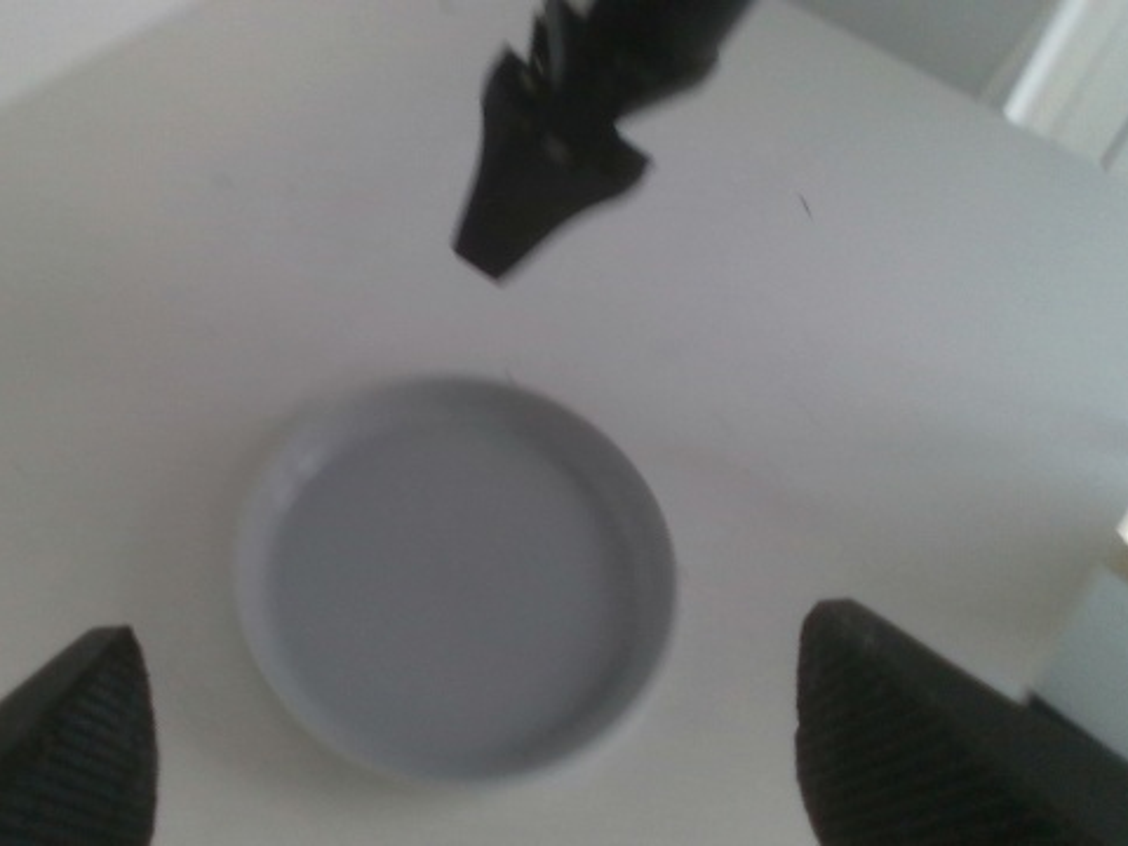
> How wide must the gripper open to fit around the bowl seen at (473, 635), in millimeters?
The bowl seen at (473, 635) is roughly 186 mm across.
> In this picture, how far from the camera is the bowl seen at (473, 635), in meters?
The distance from the camera to the bowl seen at (473, 635) is 0.460 m.
